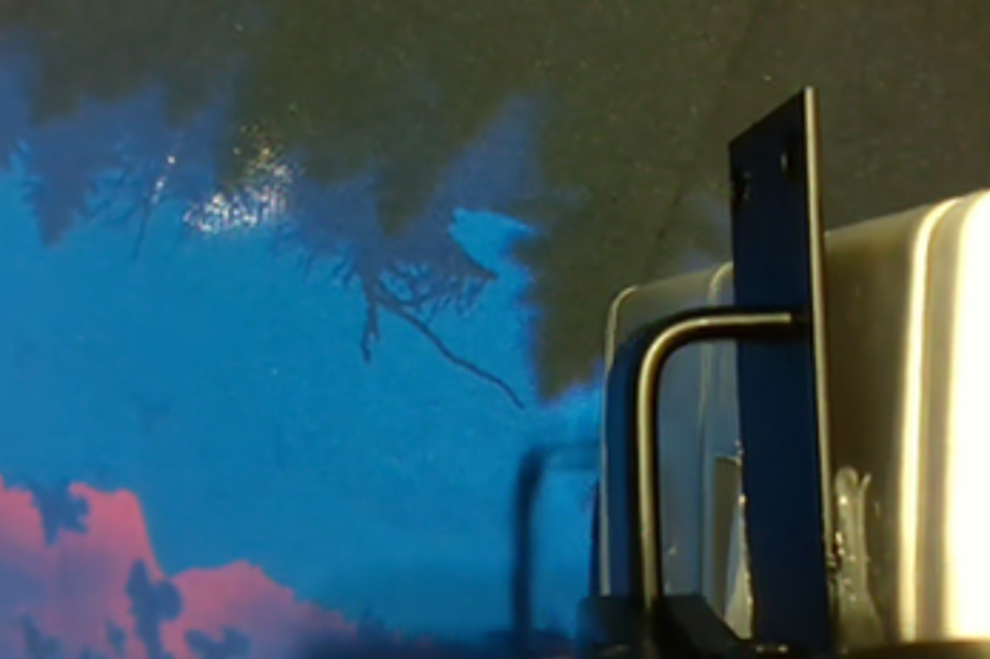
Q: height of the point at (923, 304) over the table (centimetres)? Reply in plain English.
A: Measured up from the table, the point at (923, 304) is at 19.3 cm.
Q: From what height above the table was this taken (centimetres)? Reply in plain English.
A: The camera is 36.6 cm above the table.
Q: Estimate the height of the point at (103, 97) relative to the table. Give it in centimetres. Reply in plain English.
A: Relative to the table, the height of the point at (103, 97) is 0.0 cm.
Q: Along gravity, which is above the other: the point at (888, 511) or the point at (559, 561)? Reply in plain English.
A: Of the point at (888, 511) and the point at (559, 561), the point at (888, 511) is higher.
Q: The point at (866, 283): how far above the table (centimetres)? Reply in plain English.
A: Measured up from the table, the point at (866, 283) is at 17.8 cm.
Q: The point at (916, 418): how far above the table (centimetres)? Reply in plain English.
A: Relative to the table, the height of the point at (916, 418) is 19.3 cm.
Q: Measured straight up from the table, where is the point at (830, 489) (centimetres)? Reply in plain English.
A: Measured up from the table, the point at (830, 489) is at 17.6 cm.
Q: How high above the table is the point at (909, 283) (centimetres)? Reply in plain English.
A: The point at (909, 283) is 19.1 cm above the table.
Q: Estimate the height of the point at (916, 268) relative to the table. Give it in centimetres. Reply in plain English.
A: Relative to the table, the height of the point at (916, 268) is 19.2 cm.
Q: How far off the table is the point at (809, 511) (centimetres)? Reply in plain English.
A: Relative to the table, the height of the point at (809, 511) is 17.3 cm.
